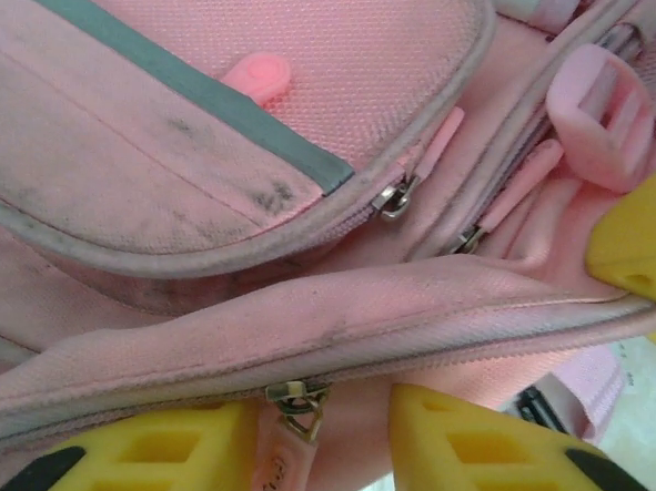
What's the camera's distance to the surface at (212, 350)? 7.4 centimeters.
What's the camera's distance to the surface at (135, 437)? 6.8 centimeters.
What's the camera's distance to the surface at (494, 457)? 7.3 centimeters.
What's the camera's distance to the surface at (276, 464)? 8.4 centimeters.
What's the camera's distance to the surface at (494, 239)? 10.8 centimeters.
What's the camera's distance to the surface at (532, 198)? 11.1 centimeters.
